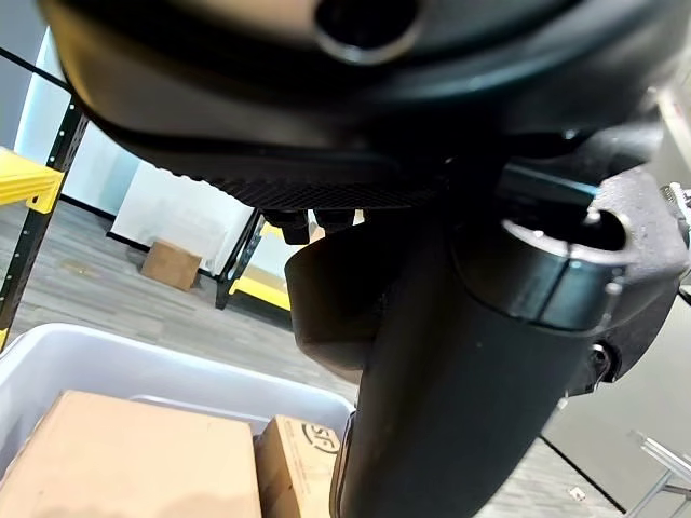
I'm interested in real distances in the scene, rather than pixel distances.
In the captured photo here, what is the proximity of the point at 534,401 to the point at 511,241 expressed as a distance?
39 mm

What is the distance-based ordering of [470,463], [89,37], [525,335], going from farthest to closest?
[470,463] → [525,335] → [89,37]

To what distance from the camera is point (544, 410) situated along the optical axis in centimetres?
7.6

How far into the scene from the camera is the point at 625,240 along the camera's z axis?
6.5 cm

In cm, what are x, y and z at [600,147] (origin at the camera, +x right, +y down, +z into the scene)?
(4.3, -2.2, 5.8)

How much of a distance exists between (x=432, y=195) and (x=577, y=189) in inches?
1.06

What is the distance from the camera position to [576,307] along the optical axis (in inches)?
2.45

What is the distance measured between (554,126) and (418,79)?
0.024 m

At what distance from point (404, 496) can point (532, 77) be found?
0.348 ft

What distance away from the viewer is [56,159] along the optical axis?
67.5cm

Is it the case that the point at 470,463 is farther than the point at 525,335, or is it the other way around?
the point at 470,463

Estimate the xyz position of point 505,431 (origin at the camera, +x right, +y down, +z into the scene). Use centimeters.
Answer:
(3.5, 3.7, 7.8)

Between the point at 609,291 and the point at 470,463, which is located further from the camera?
the point at 470,463

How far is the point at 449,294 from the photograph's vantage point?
0.068m

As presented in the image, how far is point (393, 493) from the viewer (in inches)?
3.81

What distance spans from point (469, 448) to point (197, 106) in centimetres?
9.2

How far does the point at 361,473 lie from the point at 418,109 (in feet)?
0.329

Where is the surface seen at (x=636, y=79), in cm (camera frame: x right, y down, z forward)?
(4.0, -2.8, 4.7)

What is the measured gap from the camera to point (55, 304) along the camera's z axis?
1.104 metres

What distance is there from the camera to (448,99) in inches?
1.92

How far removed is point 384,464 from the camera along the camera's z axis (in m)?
0.092

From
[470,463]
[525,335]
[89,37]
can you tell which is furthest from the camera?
[470,463]
